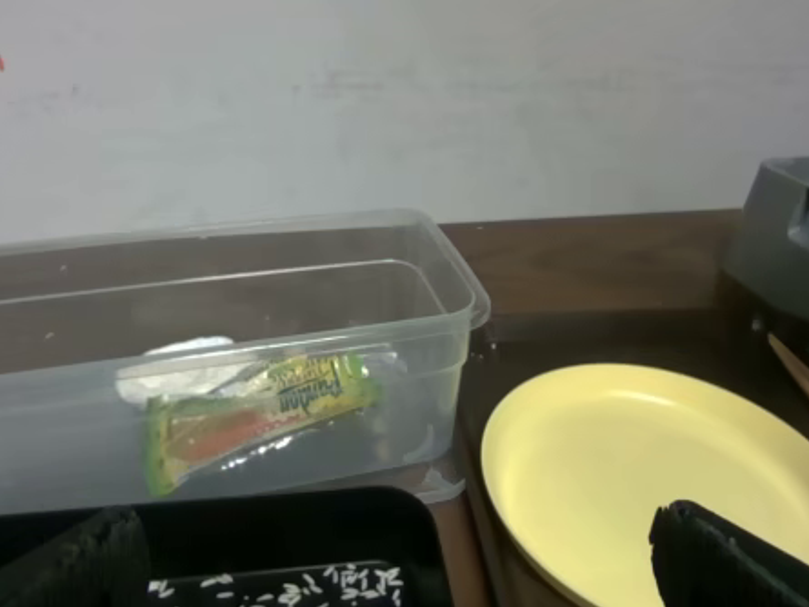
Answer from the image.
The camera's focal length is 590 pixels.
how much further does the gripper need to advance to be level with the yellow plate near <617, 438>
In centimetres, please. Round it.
The gripper's remaining advance to be level with the yellow plate near <617, 438> is 21 cm.
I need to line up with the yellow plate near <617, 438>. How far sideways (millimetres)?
Relative to the jaws, the side-to-side position of the yellow plate near <617, 438> is 130 mm to the right.
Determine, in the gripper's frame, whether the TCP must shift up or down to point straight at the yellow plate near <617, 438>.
In the end effector's frame, pointing straight at the yellow plate near <617, 438> requires the gripper to move down.
